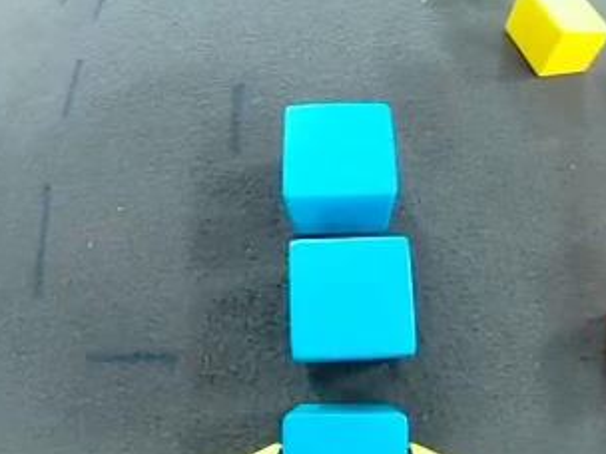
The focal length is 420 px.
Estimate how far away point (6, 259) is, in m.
0.134
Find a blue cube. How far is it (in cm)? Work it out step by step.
Pixel: (339, 182)
Edges: (284, 169), (395, 169)
Apparent span = 395 - 284 = 111 px
Actual span ≈ 3.0 cm
Distance from the camera = focal length · actual span / apparent span = 420 · 3.0 / 111 = 11.4 cm
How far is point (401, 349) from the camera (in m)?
0.100
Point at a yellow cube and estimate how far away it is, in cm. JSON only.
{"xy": [557, 28], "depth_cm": 12.3}
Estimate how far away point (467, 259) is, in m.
0.135
